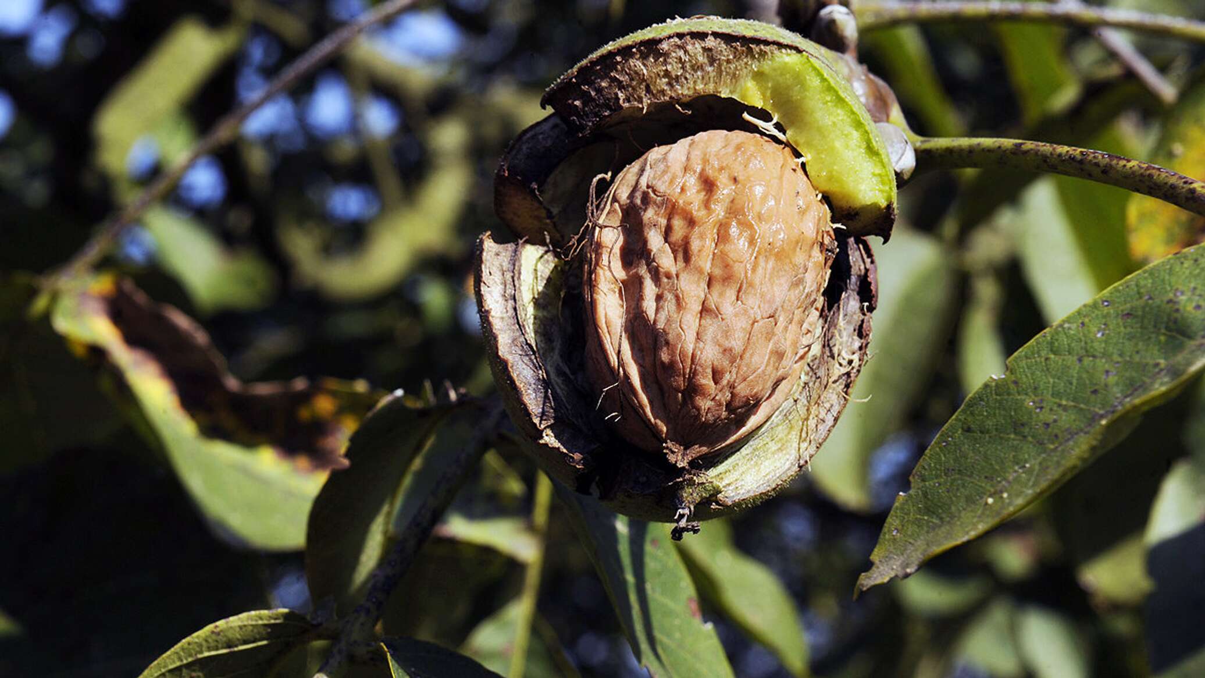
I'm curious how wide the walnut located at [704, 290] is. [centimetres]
3 cm.

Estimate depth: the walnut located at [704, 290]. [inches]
8 in.

